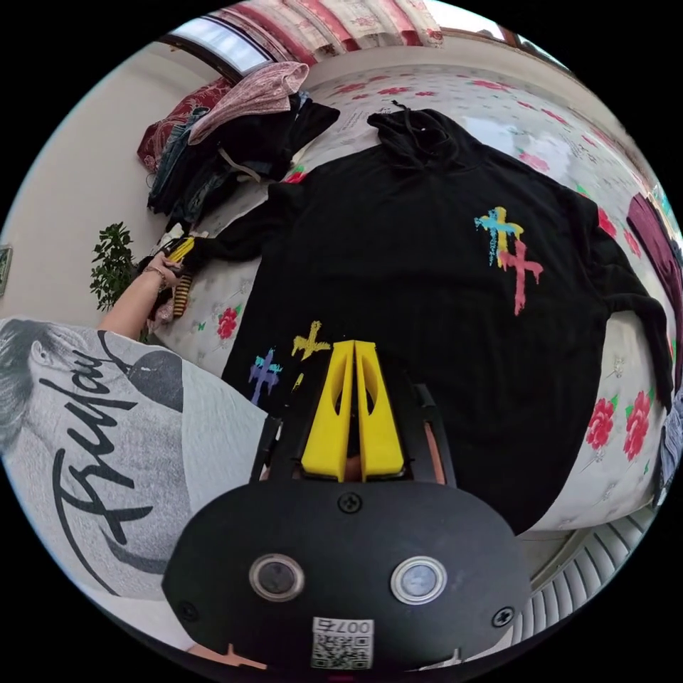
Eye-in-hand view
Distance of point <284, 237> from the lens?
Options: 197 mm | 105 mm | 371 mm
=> 371 mm
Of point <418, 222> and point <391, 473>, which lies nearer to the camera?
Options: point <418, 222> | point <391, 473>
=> point <391, 473>
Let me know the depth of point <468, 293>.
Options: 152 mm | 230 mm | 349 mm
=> 230 mm
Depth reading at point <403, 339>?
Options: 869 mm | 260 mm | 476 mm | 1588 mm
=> 260 mm
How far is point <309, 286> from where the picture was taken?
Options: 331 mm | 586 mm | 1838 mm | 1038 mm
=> 331 mm
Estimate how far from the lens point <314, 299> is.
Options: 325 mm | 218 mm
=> 325 mm
